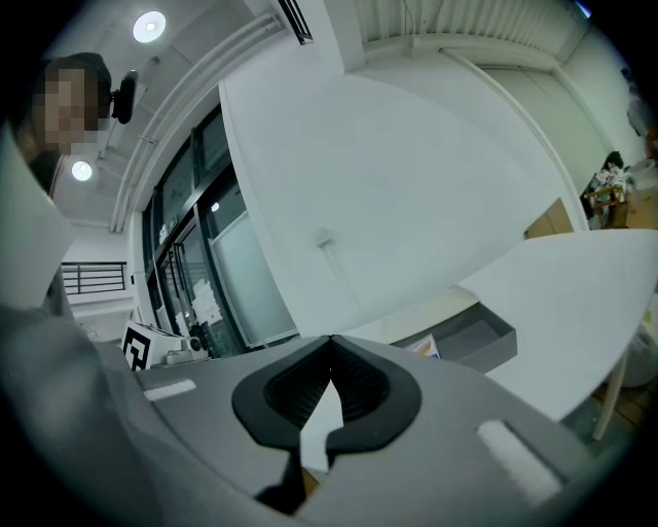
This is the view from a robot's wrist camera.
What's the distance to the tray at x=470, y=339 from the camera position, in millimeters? About 243 millimetres.
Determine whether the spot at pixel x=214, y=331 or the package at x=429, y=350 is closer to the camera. The package at x=429, y=350.
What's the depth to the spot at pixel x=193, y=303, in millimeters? About 1545 millimetres.
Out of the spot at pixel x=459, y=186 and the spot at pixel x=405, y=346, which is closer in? The spot at pixel x=405, y=346.
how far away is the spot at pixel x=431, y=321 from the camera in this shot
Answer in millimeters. About 294 millimetres.
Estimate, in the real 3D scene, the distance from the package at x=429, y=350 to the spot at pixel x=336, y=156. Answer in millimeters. About 969 millimetres.
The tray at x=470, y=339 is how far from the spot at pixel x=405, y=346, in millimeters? About 143 millimetres.
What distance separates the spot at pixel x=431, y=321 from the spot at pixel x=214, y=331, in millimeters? About 2059 millimetres.
